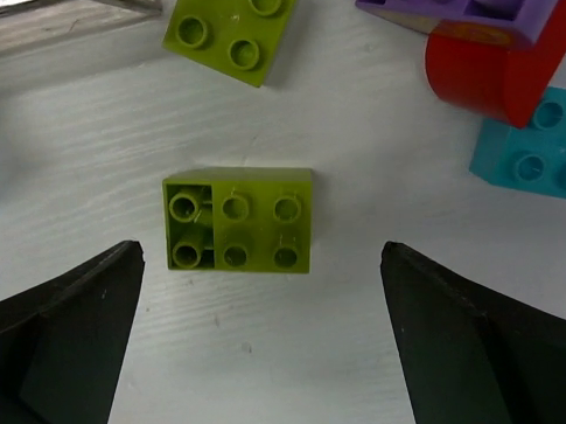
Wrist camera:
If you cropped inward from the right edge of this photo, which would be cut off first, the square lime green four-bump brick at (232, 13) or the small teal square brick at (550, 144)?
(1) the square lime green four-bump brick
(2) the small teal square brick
(2)
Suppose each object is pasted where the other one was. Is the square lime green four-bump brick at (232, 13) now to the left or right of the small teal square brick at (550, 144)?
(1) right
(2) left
(1)
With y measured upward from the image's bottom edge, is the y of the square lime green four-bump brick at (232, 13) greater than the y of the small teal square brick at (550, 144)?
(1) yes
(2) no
(1)
